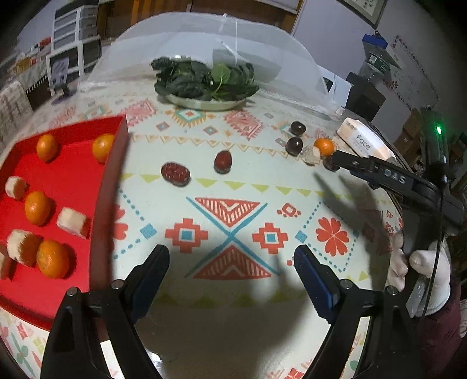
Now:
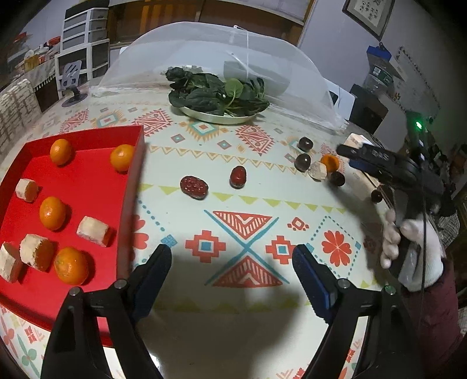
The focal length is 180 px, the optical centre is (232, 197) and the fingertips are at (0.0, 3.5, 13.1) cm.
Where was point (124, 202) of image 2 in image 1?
[100, 191]
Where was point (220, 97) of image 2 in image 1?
[207, 83]
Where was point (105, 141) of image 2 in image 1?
[89, 134]
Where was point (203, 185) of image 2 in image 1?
[184, 171]
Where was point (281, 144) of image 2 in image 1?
[271, 129]
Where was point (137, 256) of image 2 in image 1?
[116, 247]
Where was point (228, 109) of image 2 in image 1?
[216, 95]
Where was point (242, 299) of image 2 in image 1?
[225, 293]
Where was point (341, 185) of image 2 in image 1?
[336, 170]
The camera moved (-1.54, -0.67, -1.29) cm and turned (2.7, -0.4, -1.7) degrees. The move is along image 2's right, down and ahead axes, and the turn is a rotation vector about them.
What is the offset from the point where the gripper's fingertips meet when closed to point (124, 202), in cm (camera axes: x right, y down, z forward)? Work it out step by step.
In image 1: (100, 191)
Lens distortion: too large to triangulate
Depth by eye ≈ 13.2 cm
Right of the camera ≈ -9.1 cm
Down from the camera ≈ 0.4 cm
Offset = (right, down, depth) - fingertips = (-9.1, 0.4, 13.2) - (0.0, 3.5, 13.1) = (-9.1, -3.1, 0.1) cm
Is that point where the fingertips would close? no
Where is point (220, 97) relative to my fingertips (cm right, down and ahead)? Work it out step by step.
In image 1: (207, 83)
Lens distortion: too large to triangulate
Depth by eye ≈ 28.6 cm
Right of the camera ≈ -2.1 cm
Down from the camera ≈ -18.0 cm
Offset = (right, down, depth) - fingertips = (-2.1, -18.0, 28.6) - (0.0, 3.5, 13.1) = (-2.1, -21.5, 15.5) cm
Is that point where the fingertips would close? no
